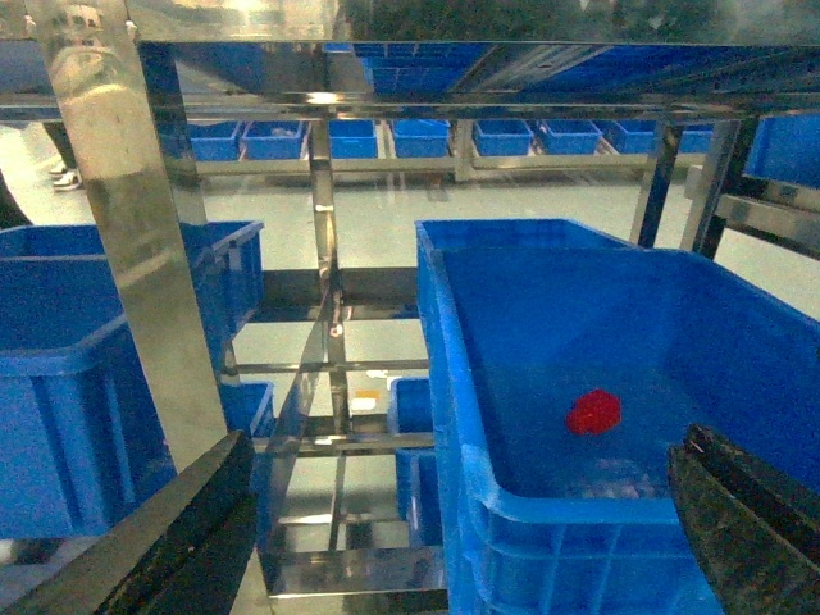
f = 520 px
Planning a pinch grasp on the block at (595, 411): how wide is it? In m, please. 0.056 m
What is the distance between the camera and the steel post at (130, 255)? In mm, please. 242 mm
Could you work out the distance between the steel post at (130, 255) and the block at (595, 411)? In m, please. 0.471 m
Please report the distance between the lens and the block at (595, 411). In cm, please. 55.9 cm
